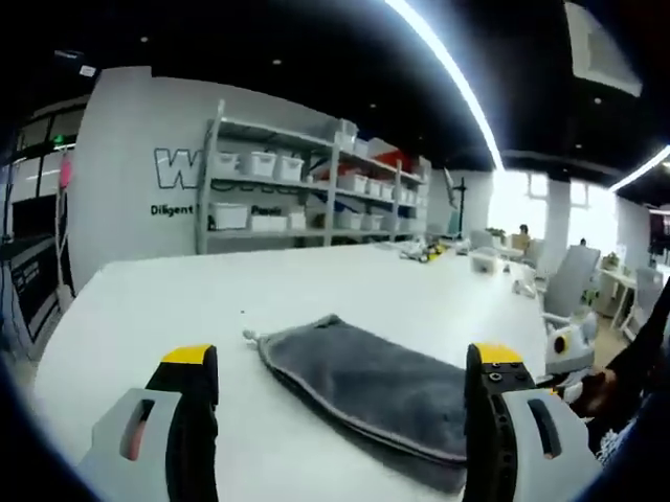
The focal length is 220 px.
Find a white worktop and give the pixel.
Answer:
[136,314]

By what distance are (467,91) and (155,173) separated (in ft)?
11.899

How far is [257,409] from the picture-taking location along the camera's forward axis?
19.8 cm

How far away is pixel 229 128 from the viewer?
1.860 meters

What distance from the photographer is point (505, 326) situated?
0.423 meters

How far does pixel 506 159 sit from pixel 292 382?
6266 mm

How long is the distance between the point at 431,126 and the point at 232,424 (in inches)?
186.49

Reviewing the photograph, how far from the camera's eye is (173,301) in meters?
0.410

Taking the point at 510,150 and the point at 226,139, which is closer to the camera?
the point at 226,139

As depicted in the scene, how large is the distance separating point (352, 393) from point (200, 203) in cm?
262.8

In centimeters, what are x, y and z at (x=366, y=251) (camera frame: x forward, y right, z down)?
(136.2, 17.2, 0.9)

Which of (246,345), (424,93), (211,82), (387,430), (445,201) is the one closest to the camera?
(387,430)

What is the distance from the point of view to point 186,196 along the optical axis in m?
2.031

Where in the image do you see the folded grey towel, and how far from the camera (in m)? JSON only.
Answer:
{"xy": [366, 382], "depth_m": 0.243}

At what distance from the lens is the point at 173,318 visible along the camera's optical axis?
13.53 inches

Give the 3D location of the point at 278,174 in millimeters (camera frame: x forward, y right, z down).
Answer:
(2224, -646, -815)

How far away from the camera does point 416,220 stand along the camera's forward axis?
5290 millimetres

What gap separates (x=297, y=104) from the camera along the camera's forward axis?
9.060 ft

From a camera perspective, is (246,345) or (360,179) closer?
(246,345)
